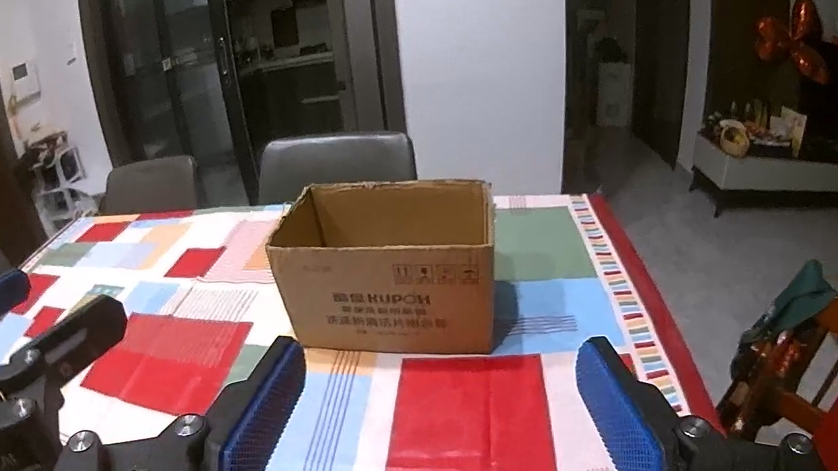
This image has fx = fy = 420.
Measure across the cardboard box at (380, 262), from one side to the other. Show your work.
Physical size ≈ 20.4 cm
Opposite edges: (380, 183), (380, 351)
Size in the image = 351 - 183 = 168 px
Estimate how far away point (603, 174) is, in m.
2.593
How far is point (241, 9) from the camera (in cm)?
328.4
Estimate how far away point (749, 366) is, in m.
0.458
